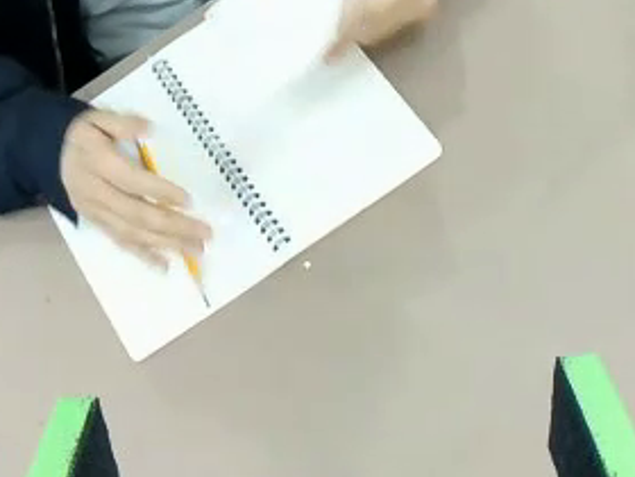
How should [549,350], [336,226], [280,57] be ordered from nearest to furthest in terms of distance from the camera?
[549,350] → [336,226] → [280,57]

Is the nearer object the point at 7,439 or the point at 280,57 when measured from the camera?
the point at 7,439

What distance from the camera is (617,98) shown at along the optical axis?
60.4cm

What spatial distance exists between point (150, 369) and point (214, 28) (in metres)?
0.280

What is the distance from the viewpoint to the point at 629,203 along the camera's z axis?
58.4 centimetres

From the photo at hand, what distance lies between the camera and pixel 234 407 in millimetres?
581

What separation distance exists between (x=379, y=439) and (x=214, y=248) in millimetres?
186

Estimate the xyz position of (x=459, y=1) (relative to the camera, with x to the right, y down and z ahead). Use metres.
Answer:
(0.117, -0.190, 0.640)

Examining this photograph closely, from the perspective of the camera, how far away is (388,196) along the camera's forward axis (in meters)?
0.607

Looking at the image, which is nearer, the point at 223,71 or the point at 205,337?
the point at 205,337

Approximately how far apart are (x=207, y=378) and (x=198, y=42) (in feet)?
0.892

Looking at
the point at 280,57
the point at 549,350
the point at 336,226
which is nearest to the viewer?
the point at 549,350

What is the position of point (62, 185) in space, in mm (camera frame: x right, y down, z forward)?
(-187, -37, 581)

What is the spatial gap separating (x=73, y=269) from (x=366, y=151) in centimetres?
24.4

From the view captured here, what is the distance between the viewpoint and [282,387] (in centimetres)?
58.1

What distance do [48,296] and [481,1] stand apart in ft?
1.373

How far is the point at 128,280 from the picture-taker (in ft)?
2.010

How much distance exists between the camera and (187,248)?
0.578 meters

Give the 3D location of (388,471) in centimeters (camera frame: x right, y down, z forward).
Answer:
(5.1, 16.2, 55.8)

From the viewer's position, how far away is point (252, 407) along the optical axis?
1.903 ft

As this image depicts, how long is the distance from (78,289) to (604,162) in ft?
1.354

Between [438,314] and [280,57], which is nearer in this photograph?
[438,314]

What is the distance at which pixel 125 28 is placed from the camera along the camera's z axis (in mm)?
789
